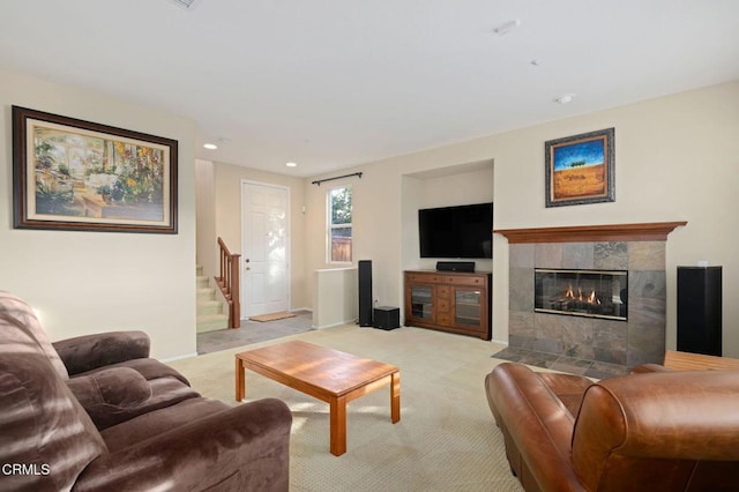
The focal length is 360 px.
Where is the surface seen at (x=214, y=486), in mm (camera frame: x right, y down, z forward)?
(-513, 795, 1176)

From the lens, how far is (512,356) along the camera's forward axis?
409 centimetres

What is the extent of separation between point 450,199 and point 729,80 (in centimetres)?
327

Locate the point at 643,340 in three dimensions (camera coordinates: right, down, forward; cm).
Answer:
(279, 96, 362)

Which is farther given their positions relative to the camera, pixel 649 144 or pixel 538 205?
pixel 538 205

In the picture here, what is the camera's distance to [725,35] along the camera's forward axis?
2.53 m

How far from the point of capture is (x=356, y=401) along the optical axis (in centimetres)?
286

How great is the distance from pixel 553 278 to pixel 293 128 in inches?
144

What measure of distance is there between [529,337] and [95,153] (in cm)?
511

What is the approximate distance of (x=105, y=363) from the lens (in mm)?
2215

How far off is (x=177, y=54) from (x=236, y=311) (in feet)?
12.7

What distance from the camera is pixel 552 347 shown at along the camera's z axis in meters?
4.19

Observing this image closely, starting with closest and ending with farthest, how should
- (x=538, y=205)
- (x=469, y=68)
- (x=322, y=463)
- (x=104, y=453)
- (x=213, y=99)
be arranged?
(x=104, y=453)
(x=322, y=463)
(x=469, y=68)
(x=213, y=99)
(x=538, y=205)

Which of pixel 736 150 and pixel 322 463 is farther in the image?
pixel 736 150

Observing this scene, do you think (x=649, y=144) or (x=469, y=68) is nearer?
(x=469, y=68)

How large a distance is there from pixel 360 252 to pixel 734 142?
15.8ft

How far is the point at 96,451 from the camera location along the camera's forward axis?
1033mm

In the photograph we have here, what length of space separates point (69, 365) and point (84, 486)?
1.50 m

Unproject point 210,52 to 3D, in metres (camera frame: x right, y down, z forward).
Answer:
(-1.21, -1.47, 2.71)

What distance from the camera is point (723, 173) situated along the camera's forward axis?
326 centimetres

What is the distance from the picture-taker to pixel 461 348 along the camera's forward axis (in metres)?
4.42

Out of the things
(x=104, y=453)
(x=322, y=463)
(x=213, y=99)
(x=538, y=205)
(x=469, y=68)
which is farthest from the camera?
(x=538, y=205)

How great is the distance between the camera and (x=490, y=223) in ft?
16.6
